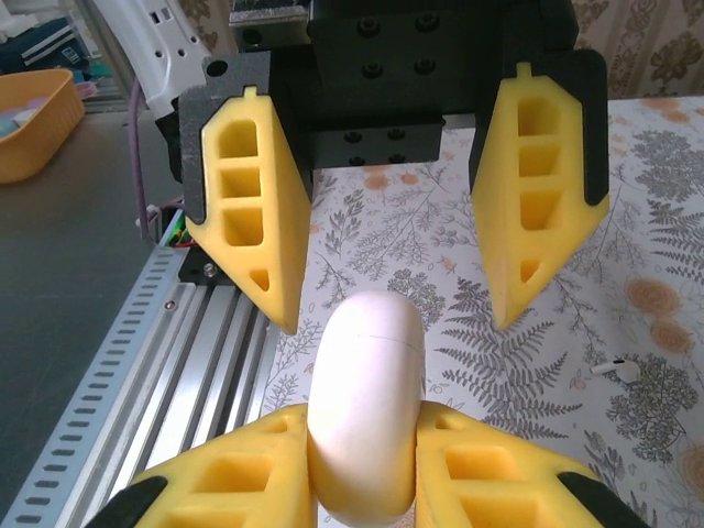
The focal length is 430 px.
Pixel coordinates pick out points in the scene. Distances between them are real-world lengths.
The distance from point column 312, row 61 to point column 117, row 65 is 67.6 centimeters.
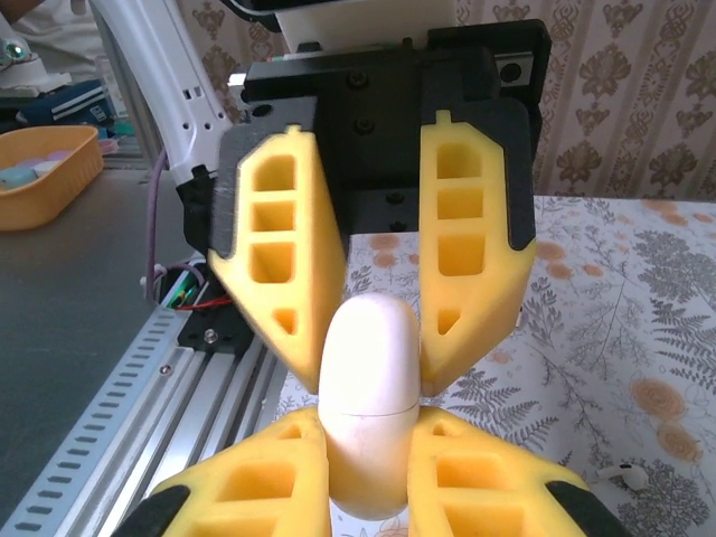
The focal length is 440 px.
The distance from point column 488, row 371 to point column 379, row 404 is 34.1 centimeters.
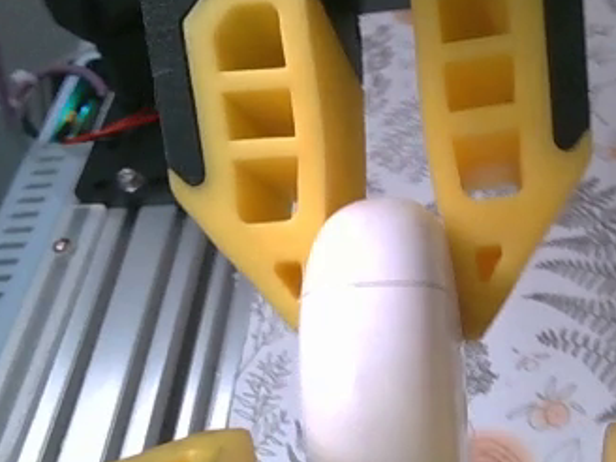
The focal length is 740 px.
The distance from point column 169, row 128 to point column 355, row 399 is 5.4 centimeters.
